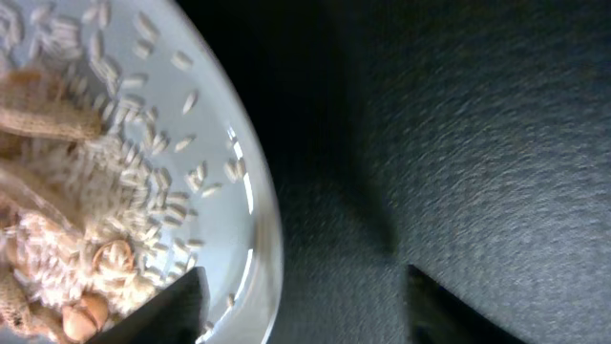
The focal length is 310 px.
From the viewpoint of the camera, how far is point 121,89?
92 mm

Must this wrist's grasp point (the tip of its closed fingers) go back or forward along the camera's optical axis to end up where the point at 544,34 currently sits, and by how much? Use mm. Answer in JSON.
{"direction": "back", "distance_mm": 19}

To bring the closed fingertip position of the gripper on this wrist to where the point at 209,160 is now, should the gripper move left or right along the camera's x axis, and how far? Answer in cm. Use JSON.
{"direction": "left", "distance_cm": 2.9}

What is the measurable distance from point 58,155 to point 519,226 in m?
0.145

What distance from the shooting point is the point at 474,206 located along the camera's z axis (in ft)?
0.307

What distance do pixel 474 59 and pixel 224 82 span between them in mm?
68

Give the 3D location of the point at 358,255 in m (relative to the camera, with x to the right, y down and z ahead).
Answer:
(0.018, 0.028, 0.106)

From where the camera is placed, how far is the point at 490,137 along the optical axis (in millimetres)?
86

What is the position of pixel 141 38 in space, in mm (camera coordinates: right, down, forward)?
(-47, -38, 87)

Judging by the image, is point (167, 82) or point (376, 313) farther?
point (376, 313)

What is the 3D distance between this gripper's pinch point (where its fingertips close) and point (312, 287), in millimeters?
19

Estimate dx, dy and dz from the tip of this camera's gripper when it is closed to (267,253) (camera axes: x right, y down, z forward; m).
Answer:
(-0.012, -0.006, 0.010)

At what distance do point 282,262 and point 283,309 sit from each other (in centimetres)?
2.4

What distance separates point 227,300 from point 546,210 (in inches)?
4.28

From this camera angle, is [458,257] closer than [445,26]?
No

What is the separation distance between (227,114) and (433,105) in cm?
5.9

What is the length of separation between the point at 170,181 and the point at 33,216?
4.9 centimetres

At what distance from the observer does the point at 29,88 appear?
0.093 m

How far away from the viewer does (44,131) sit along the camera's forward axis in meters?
0.094

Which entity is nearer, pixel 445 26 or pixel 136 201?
pixel 445 26

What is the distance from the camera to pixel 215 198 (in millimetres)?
100

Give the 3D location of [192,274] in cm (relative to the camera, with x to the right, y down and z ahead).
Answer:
(-3.3, 2.9, 8.8)

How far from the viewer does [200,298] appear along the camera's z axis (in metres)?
0.094

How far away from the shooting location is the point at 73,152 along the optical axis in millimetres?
97

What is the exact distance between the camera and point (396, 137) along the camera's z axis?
90mm
